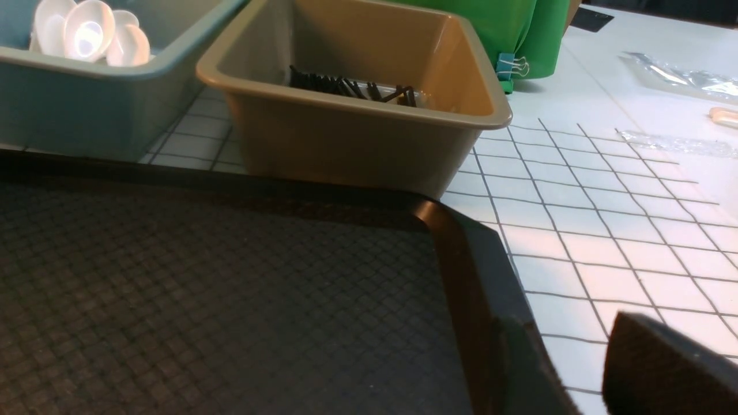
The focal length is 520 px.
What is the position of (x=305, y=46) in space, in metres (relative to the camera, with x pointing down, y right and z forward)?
(-0.200, -0.087, 0.614)

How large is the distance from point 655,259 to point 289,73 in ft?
1.405

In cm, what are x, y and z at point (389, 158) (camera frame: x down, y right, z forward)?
(-4.6, 0.8, 40.3)

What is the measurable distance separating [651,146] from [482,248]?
0.370 metres

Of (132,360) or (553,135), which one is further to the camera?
(553,135)

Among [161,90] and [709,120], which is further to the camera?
[709,120]

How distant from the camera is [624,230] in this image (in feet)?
1.478

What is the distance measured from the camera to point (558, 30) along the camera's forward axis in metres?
0.677

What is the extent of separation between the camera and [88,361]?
10.17 inches

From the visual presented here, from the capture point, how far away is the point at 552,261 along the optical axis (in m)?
0.399

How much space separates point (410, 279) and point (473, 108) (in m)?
0.175

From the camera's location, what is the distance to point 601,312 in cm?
36.0

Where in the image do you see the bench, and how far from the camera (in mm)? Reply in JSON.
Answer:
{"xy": [606, 231], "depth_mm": 444}

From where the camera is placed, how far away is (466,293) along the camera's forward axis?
32.6cm

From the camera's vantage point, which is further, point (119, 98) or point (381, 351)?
point (119, 98)

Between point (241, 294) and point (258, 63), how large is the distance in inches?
10.22

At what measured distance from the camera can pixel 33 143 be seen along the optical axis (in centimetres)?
40.9

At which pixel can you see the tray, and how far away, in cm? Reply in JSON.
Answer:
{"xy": [462, 271], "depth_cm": 34.0}

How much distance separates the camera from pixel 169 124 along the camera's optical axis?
1.530 feet
